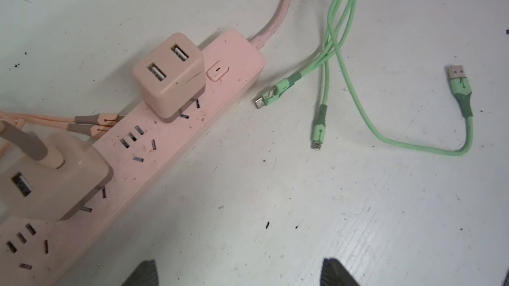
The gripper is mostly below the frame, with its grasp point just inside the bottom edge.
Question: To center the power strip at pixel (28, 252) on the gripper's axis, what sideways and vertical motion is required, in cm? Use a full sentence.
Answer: Aligning the claw with the power strip at pixel (28, 252) in the gripper's frame takes 12.8 cm to the left and 5.3 cm down.

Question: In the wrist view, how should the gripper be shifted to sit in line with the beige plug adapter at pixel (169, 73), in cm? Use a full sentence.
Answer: The alignment correction needed for the beige plug adapter at pixel (169, 73) in the gripper's frame is 4.3 cm to the left and 3.8 cm up.

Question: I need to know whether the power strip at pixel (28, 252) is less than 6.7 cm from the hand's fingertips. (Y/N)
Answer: N

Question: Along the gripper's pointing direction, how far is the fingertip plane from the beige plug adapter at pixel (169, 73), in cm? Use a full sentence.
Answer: In the gripper's forward direction, the gap from the tips to the beige plug adapter at pixel (169, 73) measures 9.4 cm.

